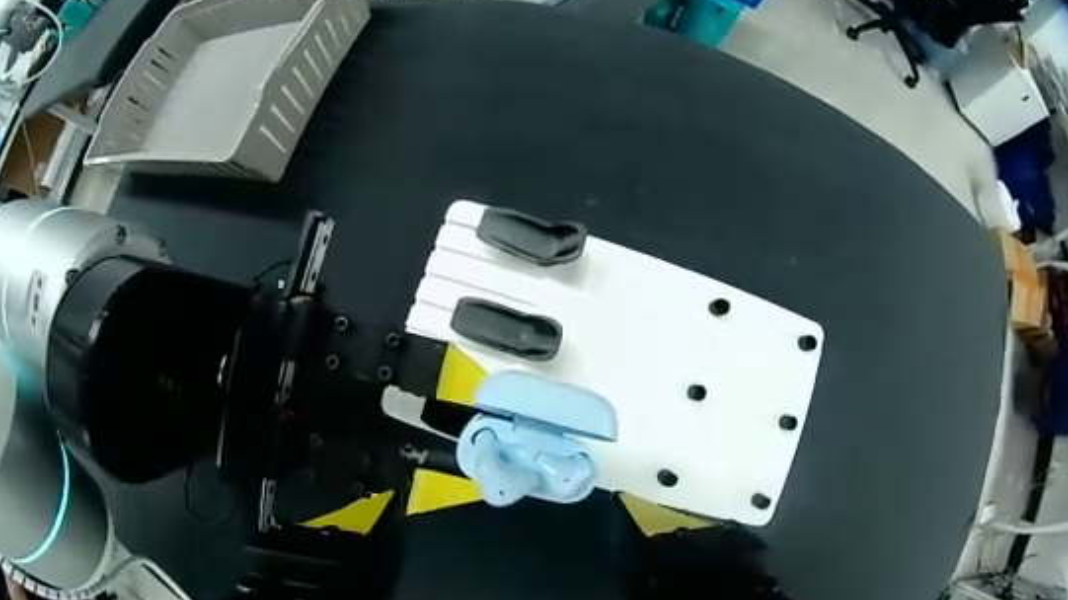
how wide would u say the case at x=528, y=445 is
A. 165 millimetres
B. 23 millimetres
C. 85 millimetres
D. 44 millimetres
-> D.
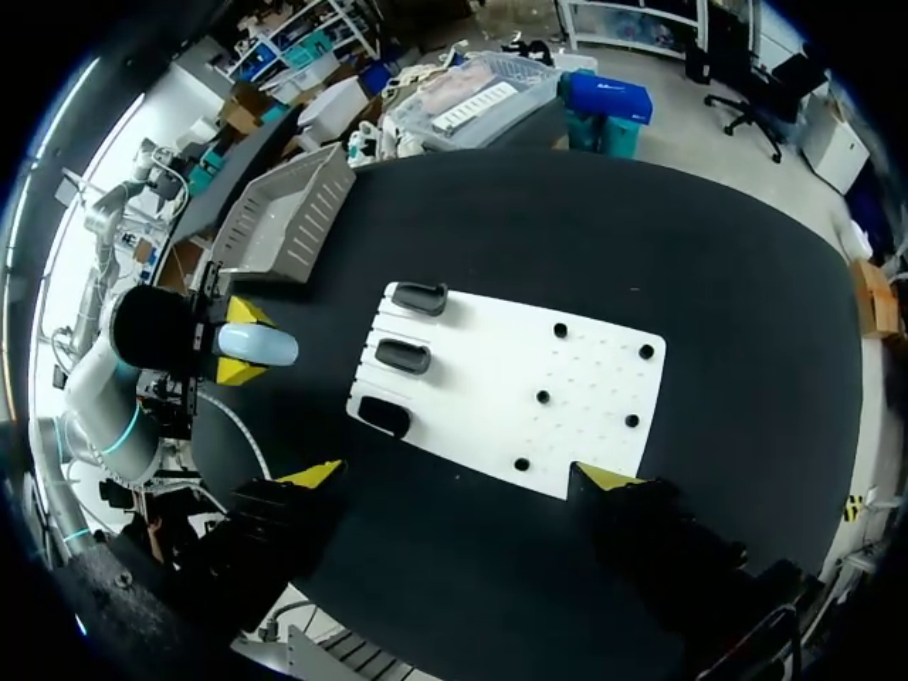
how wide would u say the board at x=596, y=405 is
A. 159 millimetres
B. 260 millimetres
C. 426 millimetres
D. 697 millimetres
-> A.
